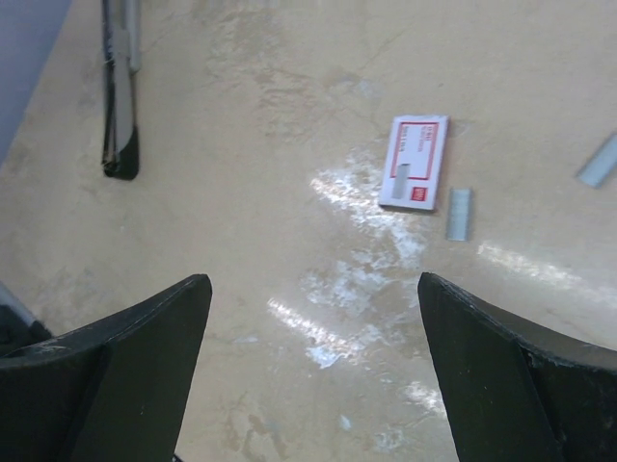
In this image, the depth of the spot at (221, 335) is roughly 322 millimeters.
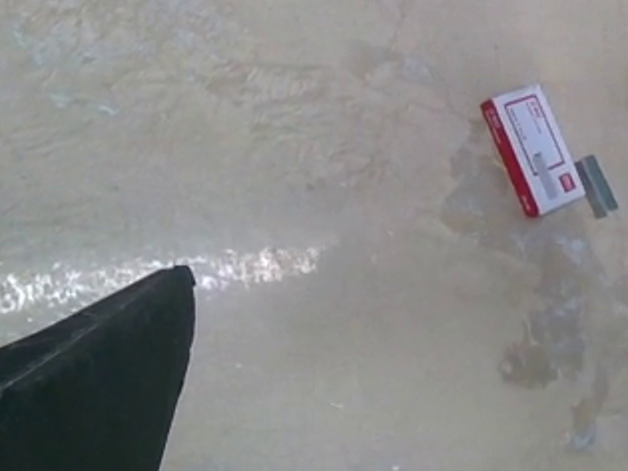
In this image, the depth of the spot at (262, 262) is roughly 345 millimeters.
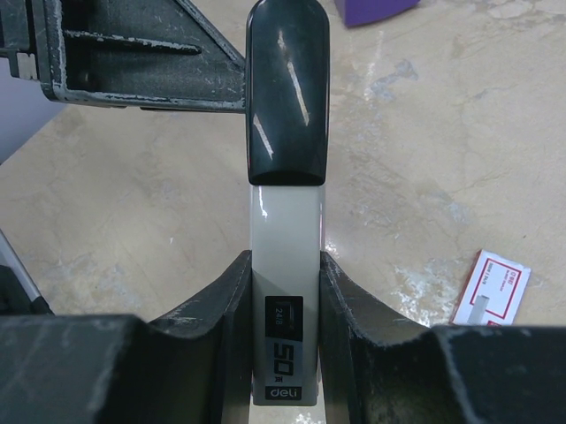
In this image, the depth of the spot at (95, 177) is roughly 424 millimeters.
